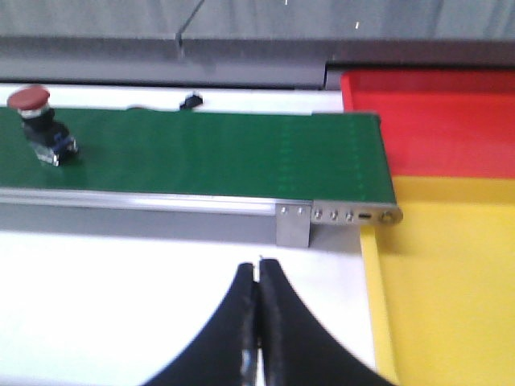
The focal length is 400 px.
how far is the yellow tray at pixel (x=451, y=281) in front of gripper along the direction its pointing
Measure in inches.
8.7 inches along the approach axis.

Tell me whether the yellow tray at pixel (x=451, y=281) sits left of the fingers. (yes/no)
No

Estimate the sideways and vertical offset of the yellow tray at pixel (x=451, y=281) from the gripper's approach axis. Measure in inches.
You'd move 7.0 inches to the right and 5.7 inches down.

